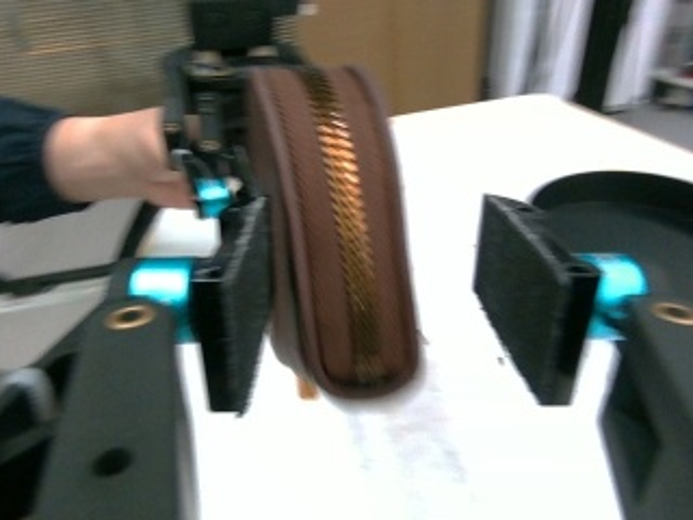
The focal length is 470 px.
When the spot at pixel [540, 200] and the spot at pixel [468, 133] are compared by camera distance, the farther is the spot at pixel [468, 133].
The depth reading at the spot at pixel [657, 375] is sixty-one millimetres.
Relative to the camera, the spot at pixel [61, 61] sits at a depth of one thousand eight hundred thirty-two millimetres.
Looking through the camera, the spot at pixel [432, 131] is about five hundred ninety-two millimetres away.
